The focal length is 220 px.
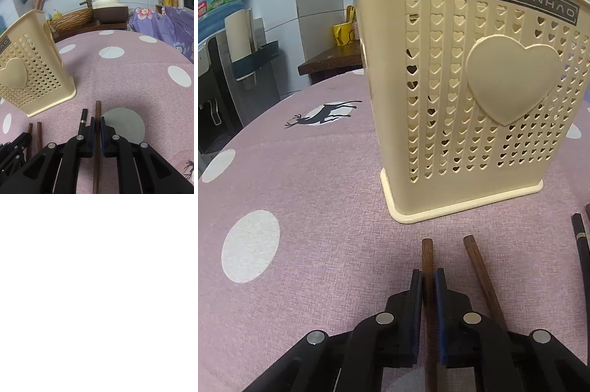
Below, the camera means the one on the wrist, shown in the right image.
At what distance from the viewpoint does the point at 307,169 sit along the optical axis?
0.691 ft

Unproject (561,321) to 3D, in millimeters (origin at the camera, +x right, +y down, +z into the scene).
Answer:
(101, 76, 91)

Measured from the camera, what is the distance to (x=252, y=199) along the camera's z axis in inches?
7.68

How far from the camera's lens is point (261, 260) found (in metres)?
0.147

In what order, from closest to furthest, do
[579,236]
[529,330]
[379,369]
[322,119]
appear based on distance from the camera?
[379,369]
[529,330]
[579,236]
[322,119]

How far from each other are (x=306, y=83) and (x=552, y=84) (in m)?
0.867

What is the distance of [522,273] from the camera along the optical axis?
0.118 m

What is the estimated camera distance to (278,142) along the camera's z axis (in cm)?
26.0

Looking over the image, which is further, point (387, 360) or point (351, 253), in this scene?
point (351, 253)

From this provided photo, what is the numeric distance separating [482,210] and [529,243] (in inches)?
1.72

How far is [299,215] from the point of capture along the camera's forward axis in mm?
173

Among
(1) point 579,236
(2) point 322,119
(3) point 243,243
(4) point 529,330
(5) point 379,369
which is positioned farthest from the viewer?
(2) point 322,119

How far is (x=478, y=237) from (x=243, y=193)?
0.768ft

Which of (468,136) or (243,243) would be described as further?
(243,243)

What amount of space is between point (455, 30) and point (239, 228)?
21.8 centimetres

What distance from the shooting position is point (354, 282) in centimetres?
13.0

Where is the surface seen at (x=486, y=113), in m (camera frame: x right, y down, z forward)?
(0.044, -0.042, 0.099)

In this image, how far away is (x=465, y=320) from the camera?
0.069m

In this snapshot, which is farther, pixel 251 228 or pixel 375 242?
pixel 251 228

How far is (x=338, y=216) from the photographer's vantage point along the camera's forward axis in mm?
167

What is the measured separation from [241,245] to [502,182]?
0.219 m

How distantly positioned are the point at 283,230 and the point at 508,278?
169 mm

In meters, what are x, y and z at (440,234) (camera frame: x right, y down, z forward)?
(0.031, 0.026, 0.146)
